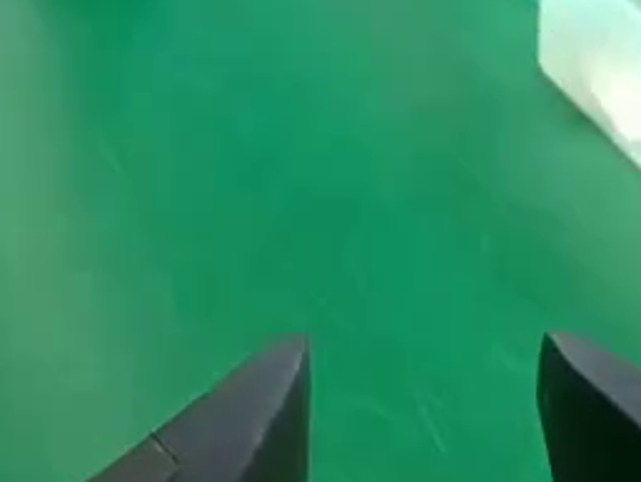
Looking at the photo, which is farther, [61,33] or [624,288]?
[61,33]

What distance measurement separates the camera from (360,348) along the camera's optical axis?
283 millimetres

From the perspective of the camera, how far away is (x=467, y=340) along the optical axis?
28.4cm

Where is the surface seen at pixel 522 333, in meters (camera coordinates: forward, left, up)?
(0.285, -0.072, -0.033)

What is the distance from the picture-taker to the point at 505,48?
38.5 centimetres

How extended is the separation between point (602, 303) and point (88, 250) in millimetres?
193

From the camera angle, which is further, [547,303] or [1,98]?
[1,98]

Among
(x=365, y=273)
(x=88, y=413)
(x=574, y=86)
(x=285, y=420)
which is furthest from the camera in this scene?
(x=574, y=86)

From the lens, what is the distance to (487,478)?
252 mm

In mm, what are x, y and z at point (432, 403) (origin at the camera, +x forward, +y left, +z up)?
(269, -38, -54)

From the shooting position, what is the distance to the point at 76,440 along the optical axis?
0.265 metres

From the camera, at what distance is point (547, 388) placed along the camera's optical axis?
0.103 m

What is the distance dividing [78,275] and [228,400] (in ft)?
0.780

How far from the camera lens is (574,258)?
30.5 cm

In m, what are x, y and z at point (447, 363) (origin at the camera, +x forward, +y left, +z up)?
(0.279, -0.044, -0.042)

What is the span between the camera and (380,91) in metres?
0.368

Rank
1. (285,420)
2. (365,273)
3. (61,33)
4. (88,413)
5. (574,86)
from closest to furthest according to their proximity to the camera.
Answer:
(285,420), (88,413), (365,273), (574,86), (61,33)

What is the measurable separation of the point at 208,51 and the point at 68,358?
0.170 m

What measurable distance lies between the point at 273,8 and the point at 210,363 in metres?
0.203

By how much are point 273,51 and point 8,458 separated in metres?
0.216

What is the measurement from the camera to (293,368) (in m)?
0.093

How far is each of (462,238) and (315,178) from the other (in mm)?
66

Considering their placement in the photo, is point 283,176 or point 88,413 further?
point 283,176
